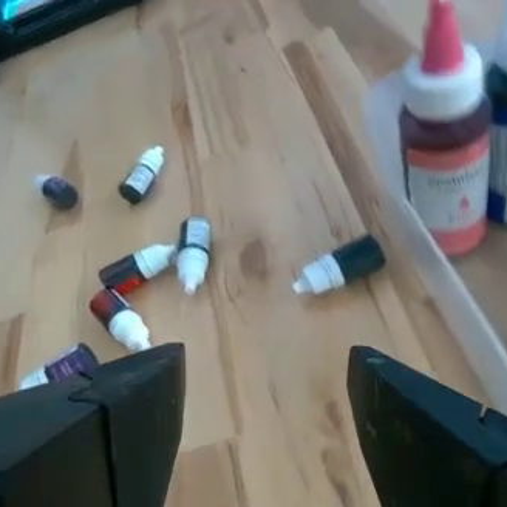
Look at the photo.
Do you know how far the fingertips are from the small dark food coloring bottle at [356, 260]?
[A] 15.6 cm
[B] 52.9 cm
[C] 28.7 cm
[D] 8.5 cm
-> [A] 15.6 cm
